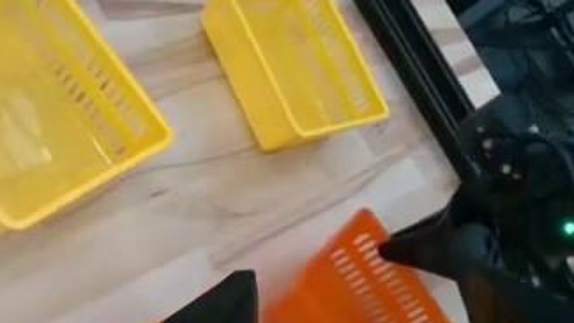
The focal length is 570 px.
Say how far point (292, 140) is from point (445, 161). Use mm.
247 mm

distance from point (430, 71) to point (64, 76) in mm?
426 mm

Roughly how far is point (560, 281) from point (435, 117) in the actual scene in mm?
332 mm

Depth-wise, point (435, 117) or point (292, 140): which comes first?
point (292, 140)

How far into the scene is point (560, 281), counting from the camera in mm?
308 mm

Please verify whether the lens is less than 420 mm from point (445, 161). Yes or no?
no

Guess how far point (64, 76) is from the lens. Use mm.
379 mm

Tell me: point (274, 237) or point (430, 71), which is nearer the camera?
point (274, 237)

